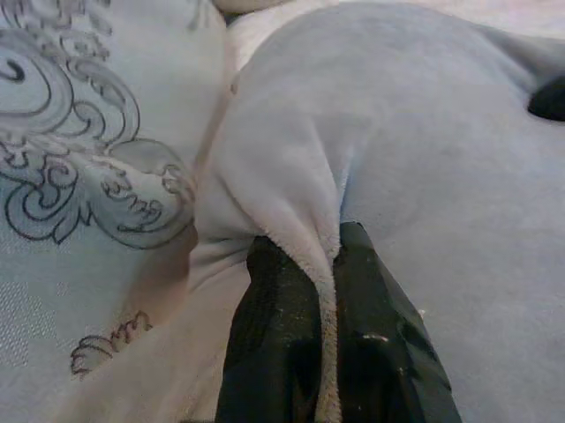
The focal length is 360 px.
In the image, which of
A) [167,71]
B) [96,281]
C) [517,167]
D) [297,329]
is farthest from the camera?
[167,71]

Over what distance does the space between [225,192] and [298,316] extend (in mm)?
58

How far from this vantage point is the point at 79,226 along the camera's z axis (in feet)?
0.554

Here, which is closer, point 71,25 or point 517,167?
point 517,167

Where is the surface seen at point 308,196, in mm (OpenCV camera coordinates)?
(5, -4, 86)

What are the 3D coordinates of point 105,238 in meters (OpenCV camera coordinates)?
(-0.090, 0.013, 0.180)

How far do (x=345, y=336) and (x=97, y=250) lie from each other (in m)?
0.153

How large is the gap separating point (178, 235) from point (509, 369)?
185 mm

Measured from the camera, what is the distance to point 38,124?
0.578 feet

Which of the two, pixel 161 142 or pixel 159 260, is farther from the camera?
pixel 161 142

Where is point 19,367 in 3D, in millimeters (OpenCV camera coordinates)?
(-99, 58, 134)

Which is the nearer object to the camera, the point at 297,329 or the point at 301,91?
the point at 297,329

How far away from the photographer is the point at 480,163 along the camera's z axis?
117mm

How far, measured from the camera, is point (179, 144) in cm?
28.0

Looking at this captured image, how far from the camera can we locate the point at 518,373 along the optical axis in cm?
7.7

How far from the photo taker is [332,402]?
0.063 m

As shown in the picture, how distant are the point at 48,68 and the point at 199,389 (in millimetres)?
205

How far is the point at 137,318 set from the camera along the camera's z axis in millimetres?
187

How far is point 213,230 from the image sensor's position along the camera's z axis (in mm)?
119

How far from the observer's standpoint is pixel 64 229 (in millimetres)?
162

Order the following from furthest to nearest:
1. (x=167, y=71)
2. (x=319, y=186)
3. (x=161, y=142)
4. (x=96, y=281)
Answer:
1. (x=167, y=71)
2. (x=161, y=142)
3. (x=96, y=281)
4. (x=319, y=186)

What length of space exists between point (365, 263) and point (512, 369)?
1.62 inches

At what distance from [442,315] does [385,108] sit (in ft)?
0.235
